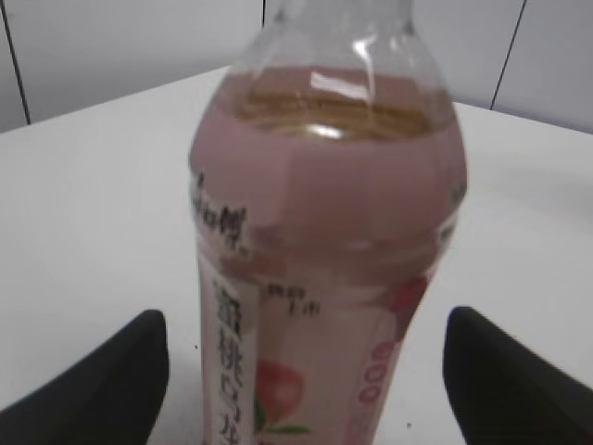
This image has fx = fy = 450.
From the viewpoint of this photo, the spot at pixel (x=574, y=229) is 15 inches away.
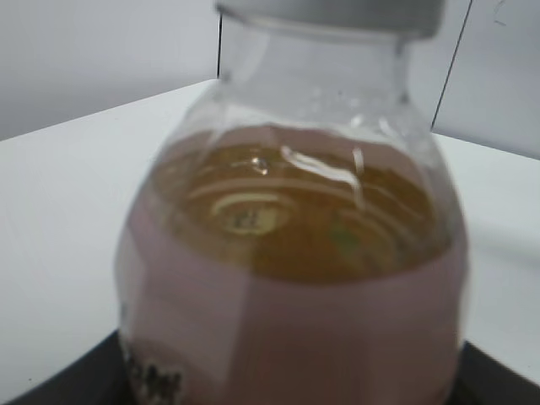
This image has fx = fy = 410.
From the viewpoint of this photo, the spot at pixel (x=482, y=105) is 22 inches away.
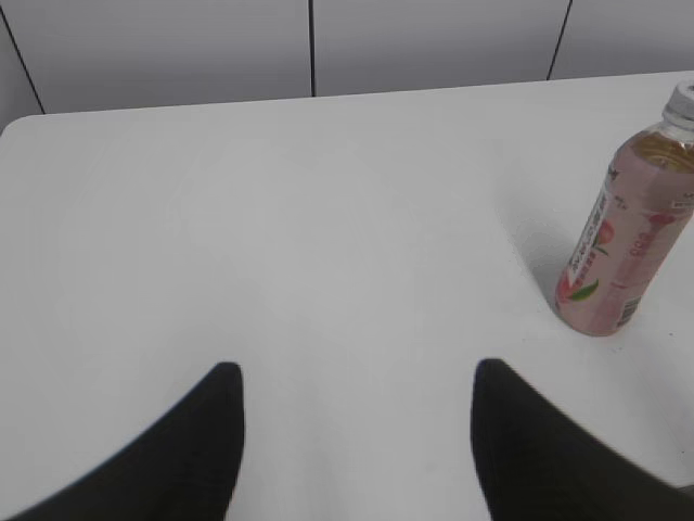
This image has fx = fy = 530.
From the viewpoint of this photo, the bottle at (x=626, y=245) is 15 inches away.
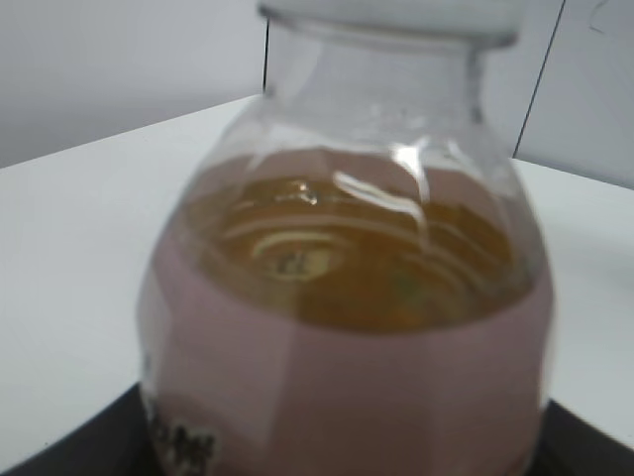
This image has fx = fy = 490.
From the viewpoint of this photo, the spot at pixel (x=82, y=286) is 12 inches away.
